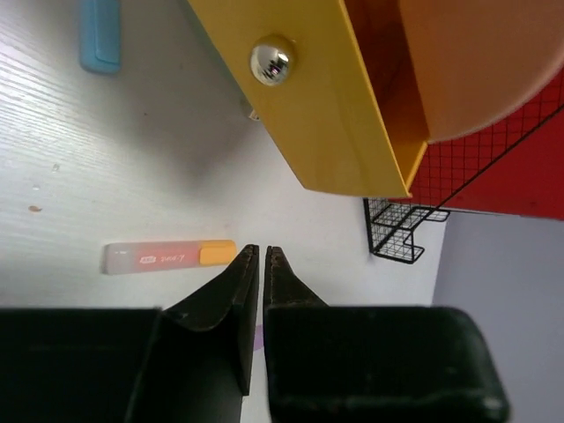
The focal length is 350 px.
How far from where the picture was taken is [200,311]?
0.078 meters

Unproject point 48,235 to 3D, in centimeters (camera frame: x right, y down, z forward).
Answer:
(-14.9, 1.4, 22.5)

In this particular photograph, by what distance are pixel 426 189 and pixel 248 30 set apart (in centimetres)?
43.1

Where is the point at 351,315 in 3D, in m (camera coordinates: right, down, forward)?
(0.008, 0.010, 0.034)

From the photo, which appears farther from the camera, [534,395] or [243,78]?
[534,395]

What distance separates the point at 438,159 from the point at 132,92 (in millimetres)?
384

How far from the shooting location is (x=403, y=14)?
0.172 metres

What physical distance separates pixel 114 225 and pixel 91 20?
13.6cm

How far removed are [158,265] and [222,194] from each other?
0.091 metres

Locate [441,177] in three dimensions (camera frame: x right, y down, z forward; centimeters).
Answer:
(23.2, -5.2, 48.1)

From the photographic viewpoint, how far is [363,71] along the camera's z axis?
0.154 metres

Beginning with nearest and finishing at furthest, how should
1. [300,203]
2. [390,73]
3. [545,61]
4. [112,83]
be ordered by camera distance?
[545,61] → [112,83] → [390,73] → [300,203]

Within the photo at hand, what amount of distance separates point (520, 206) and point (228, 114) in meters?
0.396

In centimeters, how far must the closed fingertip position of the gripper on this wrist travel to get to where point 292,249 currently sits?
26.8

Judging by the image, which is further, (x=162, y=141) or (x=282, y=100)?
(x=162, y=141)

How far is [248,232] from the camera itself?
35.8 cm

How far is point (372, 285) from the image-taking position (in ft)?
1.926

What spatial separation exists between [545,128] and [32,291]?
489 millimetres

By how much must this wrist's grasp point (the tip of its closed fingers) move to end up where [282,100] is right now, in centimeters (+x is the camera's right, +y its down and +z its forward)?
(0.9, -7.9, 3.9)

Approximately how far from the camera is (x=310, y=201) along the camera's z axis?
16.95 inches

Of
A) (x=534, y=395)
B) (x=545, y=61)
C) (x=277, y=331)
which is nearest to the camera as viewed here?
(x=277, y=331)

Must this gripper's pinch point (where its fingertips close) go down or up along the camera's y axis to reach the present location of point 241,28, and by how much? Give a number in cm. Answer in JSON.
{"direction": "up", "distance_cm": 10.4}

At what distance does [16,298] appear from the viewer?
8.50 inches

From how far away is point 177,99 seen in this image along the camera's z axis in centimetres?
28.1

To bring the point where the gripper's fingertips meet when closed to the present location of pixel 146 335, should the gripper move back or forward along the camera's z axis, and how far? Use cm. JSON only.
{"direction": "back", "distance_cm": 11.7}

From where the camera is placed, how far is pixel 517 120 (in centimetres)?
35.9
